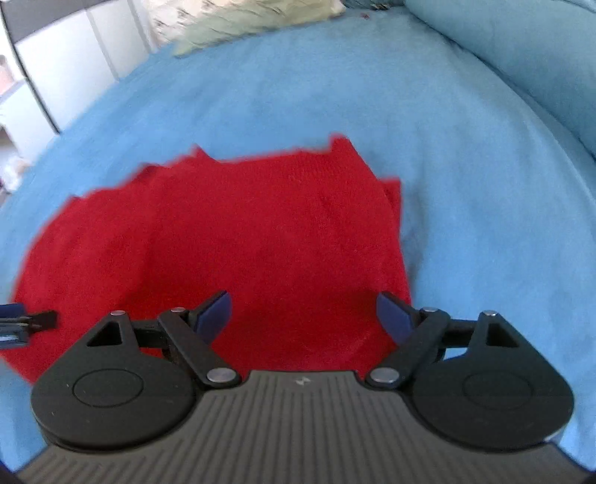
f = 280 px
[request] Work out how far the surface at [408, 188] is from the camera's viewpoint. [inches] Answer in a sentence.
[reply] The distance between the lens and the surface at [408, 188] is 7.0 in.
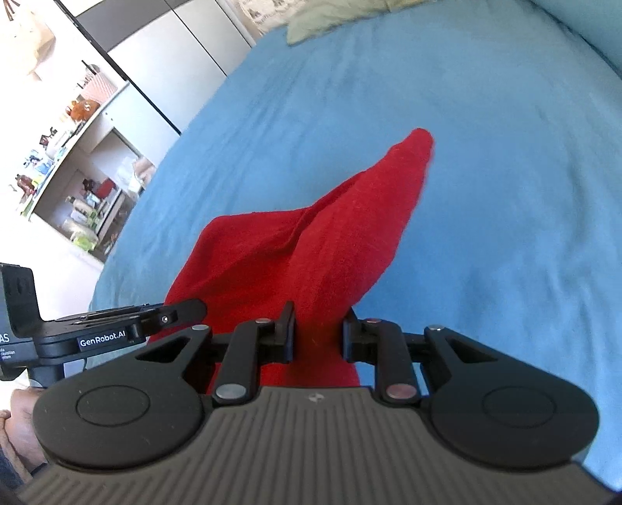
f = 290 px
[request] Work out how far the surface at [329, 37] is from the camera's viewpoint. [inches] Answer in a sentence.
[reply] The distance between the lens and the surface at [329, 37] is 32.9 in.
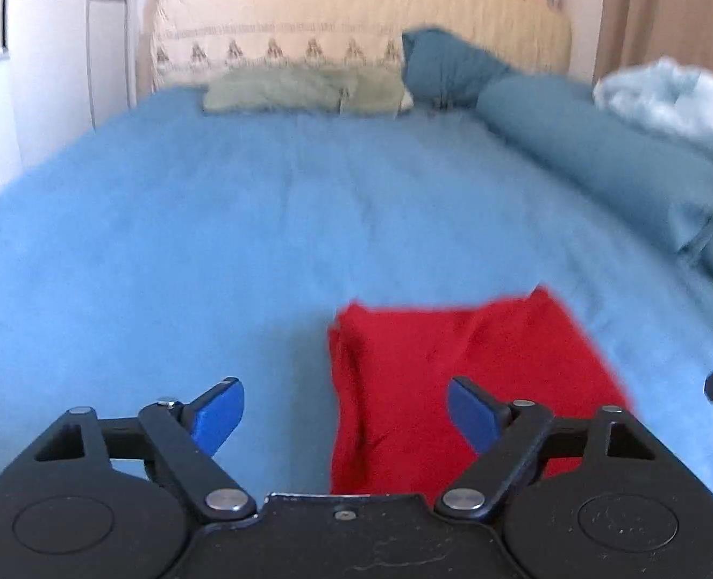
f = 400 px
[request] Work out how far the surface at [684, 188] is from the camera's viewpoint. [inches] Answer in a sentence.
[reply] The distance between the lens and the surface at [684, 188] is 18.8 in.
